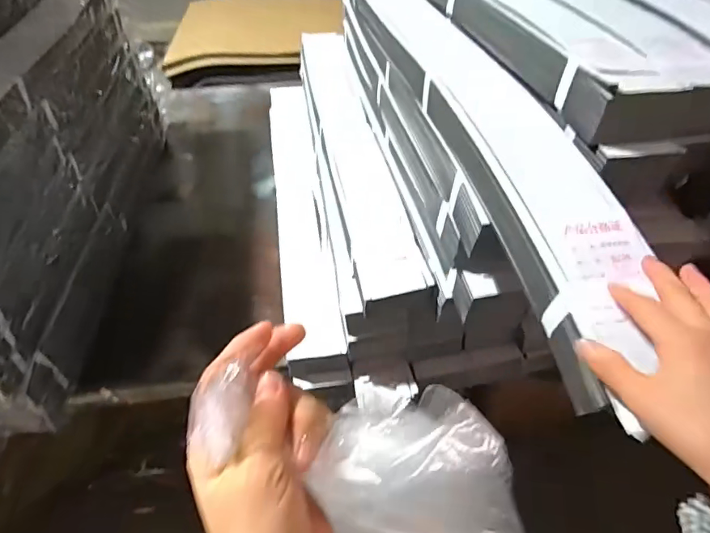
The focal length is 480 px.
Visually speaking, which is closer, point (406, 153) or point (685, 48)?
point (685, 48)

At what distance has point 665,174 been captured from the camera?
674 mm

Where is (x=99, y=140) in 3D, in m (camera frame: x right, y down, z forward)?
(-0.566, -0.279, 1.065)

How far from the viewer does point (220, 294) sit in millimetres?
1196

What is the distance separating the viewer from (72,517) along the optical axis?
154.0cm

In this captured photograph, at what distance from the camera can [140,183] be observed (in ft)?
4.332

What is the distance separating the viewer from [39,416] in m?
0.792

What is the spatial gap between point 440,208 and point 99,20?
956 millimetres

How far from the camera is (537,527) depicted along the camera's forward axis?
138.9cm

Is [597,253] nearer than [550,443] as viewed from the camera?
Yes

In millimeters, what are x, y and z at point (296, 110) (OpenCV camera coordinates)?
(-175, -468, 1439)

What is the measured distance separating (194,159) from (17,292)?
0.948 m

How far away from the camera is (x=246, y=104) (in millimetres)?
1744

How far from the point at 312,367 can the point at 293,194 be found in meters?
0.448

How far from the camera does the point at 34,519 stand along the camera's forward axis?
1461 millimetres

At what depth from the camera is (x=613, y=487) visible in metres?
1.267

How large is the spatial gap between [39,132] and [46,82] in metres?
0.109

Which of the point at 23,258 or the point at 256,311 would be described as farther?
the point at 256,311

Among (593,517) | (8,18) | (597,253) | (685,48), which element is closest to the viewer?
(597,253)

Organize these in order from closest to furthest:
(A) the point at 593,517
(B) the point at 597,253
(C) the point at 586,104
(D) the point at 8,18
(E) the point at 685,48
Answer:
(B) the point at 597,253, (C) the point at 586,104, (E) the point at 685,48, (D) the point at 8,18, (A) the point at 593,517

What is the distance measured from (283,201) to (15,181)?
504mm

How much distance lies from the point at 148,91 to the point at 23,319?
85.6cm

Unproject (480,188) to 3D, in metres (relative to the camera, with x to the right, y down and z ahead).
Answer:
(0.141, -0.088, 0.538)
